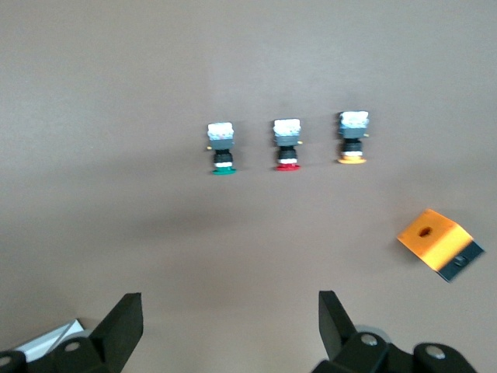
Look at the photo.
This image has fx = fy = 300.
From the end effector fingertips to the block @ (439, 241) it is 0.39 m.
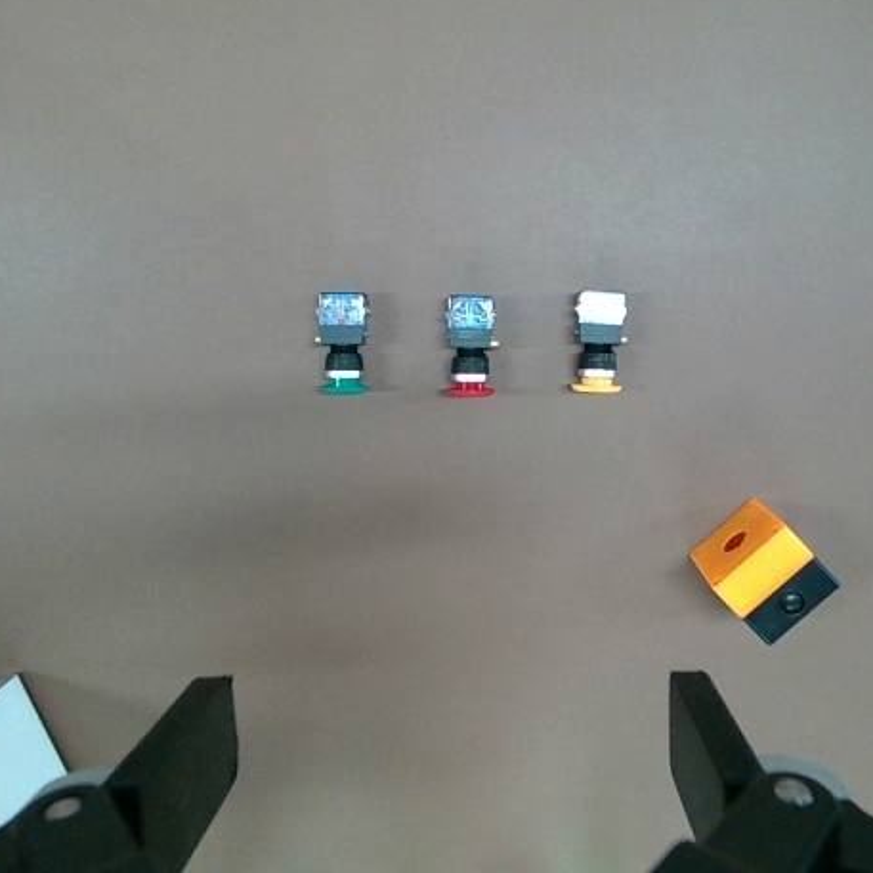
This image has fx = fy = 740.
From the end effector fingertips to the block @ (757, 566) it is 0.43 m.
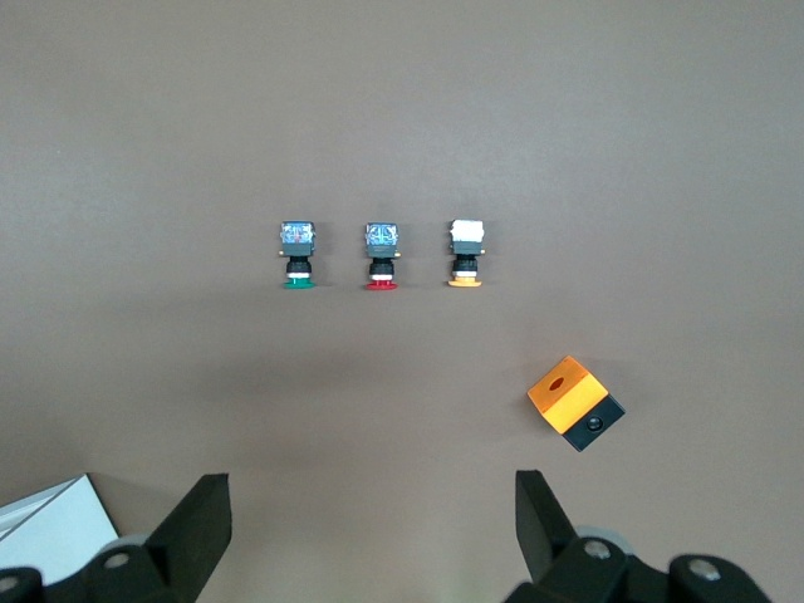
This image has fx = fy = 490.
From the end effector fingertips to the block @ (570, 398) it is 0.43 m.
